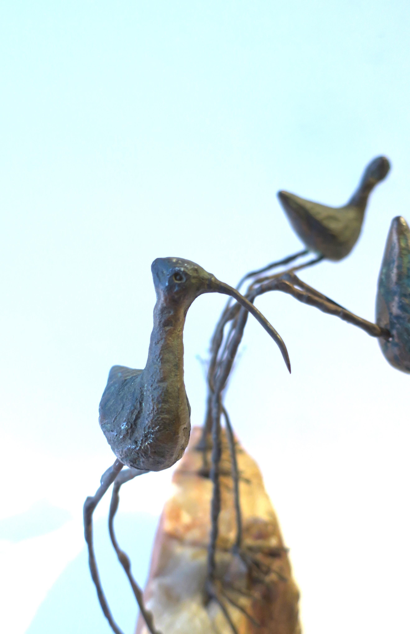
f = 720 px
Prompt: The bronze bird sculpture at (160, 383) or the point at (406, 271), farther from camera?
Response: the point at (406, 271)

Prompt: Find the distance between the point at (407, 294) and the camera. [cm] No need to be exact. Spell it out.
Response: thirty-four centimetres

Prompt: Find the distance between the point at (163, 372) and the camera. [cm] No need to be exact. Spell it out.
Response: twenty-five centimetres

